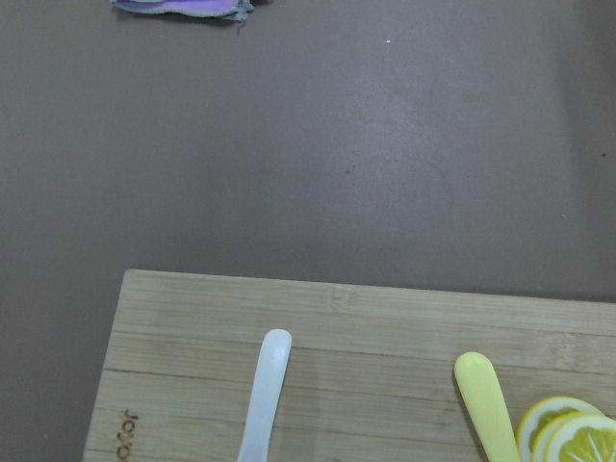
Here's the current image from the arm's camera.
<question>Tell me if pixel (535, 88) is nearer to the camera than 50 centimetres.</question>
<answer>yes</answer>
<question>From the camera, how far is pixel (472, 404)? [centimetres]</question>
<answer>The camera is 24.8 centimetres from pixel (472, 404).</answer>
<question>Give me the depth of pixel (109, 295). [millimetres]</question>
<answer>Around 304 millimetres.</answer>
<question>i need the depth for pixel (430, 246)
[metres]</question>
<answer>Maybe 0.305 metres.</answer>
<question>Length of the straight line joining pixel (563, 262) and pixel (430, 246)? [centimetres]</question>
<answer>About 8.8 centimetres.</answer>
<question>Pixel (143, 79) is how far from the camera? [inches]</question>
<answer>Maybe 14.3 inches.</answer>
